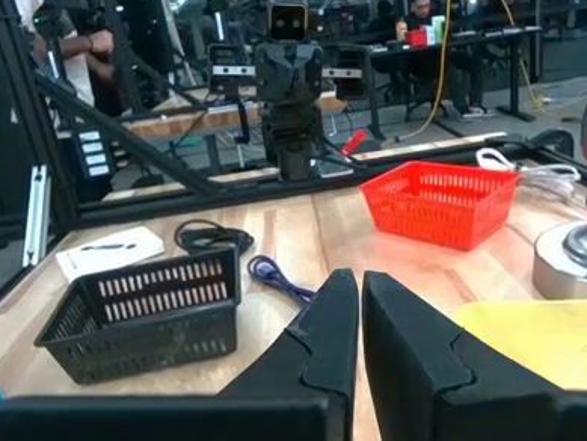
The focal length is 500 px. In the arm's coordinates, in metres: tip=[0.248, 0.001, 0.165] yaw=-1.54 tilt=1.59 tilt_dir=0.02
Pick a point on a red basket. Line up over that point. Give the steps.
Red basket: at (438, 204)
Going straight down, the gripper lands: below the picture
Gap right in the picture ≈ 0.092 m
Gap up in the picture ≈ 0.395 m
Picture right, in the arm's axes = (cos(yaw), sin(yaw)) = (cos(-1.54), sin(-1.54)) = (0.031, -1.000)
Picture up, in the arm's axes = (-sin(yaw), cos(yaw)) = (1.000, 0.031)
Move = gap right × picture right + gap up × picture up = 0.092 × (0.031, -1.000) + 0.395 × (1.000, 0.031) = (0.398, -0.080) m
Goal = tip + move = (0.248, 0.001) + (0.398, -0.080) = (0.646, -0.079) m
Distance to move = √(0.398² + (-0.080)²) = 0.406 m
Lined up before the move (within 0.02 m)? 0.406 ≥ 0.02, so no
